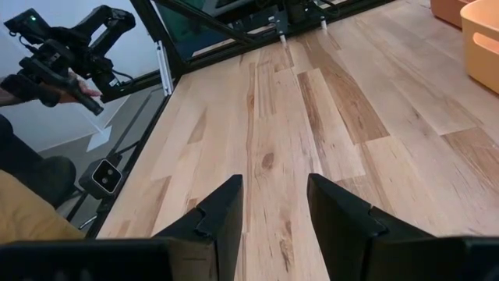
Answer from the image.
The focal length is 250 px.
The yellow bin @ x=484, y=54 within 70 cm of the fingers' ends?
yes
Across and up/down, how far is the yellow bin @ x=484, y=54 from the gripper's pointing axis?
right: 24.5 cm and up: 4.7 cm
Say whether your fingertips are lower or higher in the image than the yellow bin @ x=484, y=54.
lower
